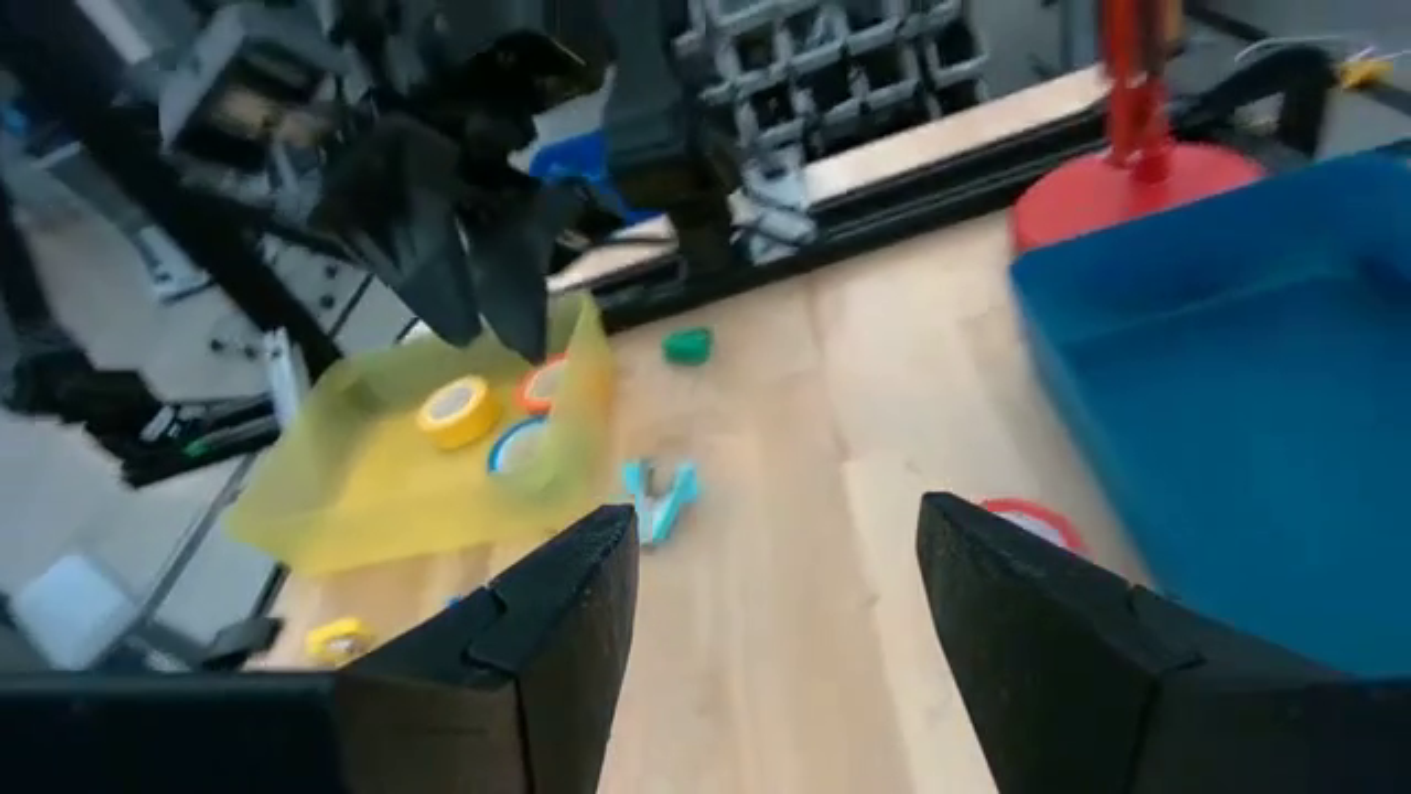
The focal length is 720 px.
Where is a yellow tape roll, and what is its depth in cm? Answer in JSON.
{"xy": [457, 415], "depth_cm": 55.6}
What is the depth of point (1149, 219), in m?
0.383
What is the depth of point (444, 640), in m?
0.062
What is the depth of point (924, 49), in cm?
212.1
